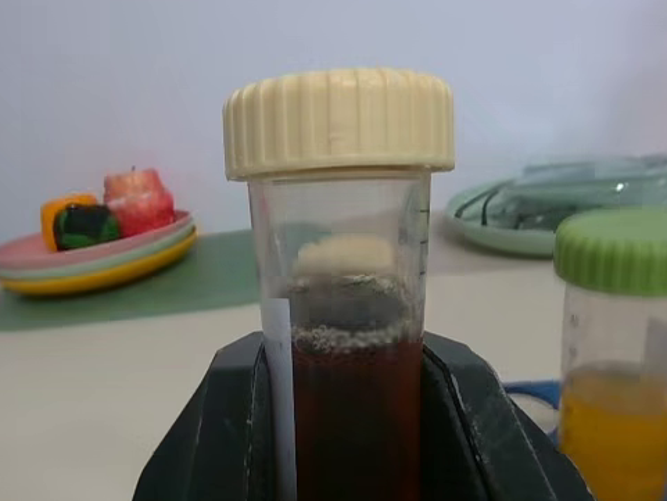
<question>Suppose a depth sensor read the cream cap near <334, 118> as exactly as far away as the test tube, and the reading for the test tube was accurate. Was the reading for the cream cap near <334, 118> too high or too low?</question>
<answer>too high</answer>
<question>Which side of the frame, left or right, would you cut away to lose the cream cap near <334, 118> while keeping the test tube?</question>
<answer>left</answer>
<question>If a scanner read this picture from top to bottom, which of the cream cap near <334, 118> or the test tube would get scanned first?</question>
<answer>the cream cap</answer>
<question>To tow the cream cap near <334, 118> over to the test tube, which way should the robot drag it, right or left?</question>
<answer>right</answer>
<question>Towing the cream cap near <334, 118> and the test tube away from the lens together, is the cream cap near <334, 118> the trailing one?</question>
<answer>yes</answer>
